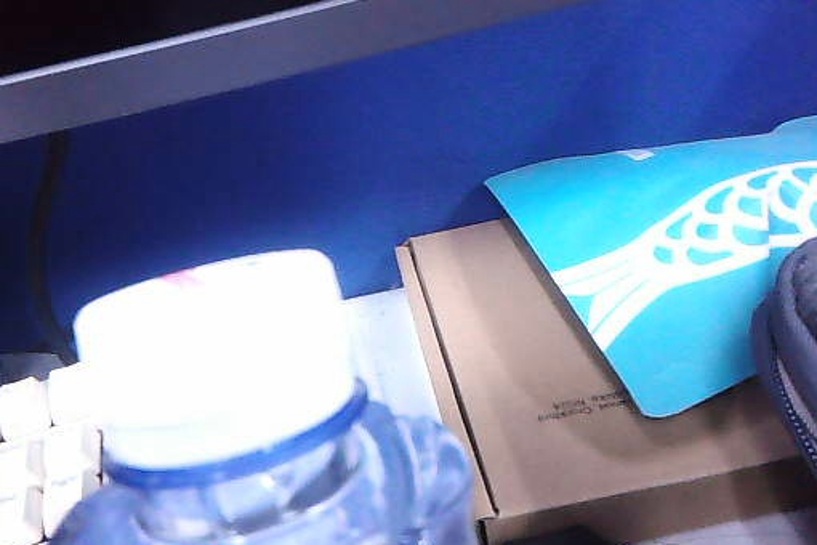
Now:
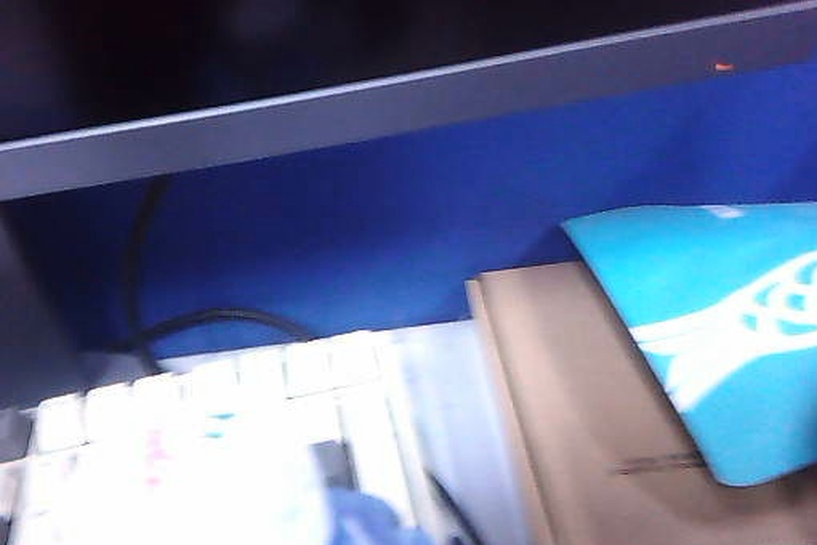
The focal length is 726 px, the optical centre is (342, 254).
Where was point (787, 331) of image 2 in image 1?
[700, 260]
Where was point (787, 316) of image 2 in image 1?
[699, 246]
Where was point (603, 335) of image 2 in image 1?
[529, 287]
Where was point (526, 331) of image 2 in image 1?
[454, 289]
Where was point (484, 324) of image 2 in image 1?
[414, 287]
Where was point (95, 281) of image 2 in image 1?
[7, 277]
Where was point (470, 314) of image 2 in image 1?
[401, 282]
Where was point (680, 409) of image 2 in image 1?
[603, 348]
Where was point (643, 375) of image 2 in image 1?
[568, 320]
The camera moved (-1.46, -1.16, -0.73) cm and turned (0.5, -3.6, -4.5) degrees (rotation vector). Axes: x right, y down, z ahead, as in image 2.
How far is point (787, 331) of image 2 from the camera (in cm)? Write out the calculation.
Same point in image 1: (700, 260)
Lens distortion: small
With the camera's turn undone = (700, 260) rotated by (-0.5, 3.6, 4.5) degrees = (757, 298)
Parallax in y = 298 − 331 = -33 px
Pixels from centre = 298 − 254 = 44 px
Depth = (focal length × move down − pixels from centre × move ahead) ÷ parallax = (726 × (-1.16) − 44 × (-0.73)) ÷ (-33) = (-842.16 − (-32.12)) ÷ (-33) = -810.04 ÷ (-33) = 24.5 cm
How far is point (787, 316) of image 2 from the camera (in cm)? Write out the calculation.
Same point in image 1: (699, 246)
Lens distortion: small
With the camera's turn undone = (699, 246) rotated by (-0.5, 3.6, 4.5) degrees = (757, 283)
Parallax in y = 283 − 316 = -33 px
Pixels from centre = 283 − 254 = 29 px
Depth = (focal length × move down − pixels from centre × move ahead) ÷ parallax = (726 × (-1.16) − 29 × (-0.73)) ÷ (-33) = (-842.16 − (-21.17)) ÷ (-33) = -820.99 ÷ (-33) = 24.9 cm
